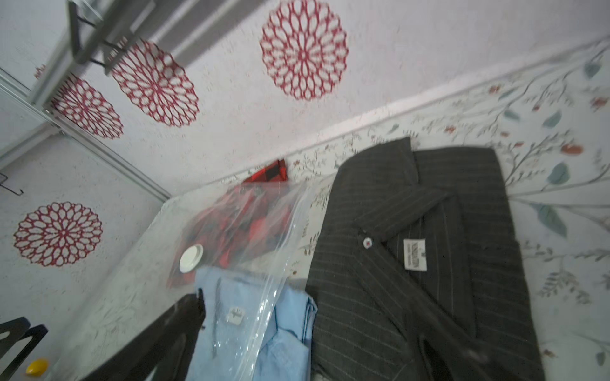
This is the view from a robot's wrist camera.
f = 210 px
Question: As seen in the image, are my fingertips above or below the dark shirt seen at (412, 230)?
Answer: below

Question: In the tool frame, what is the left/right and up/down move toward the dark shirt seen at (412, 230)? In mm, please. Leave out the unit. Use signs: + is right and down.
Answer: [131, 70]

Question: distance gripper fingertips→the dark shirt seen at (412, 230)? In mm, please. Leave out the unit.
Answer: 208

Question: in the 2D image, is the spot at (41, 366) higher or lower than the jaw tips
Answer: lower

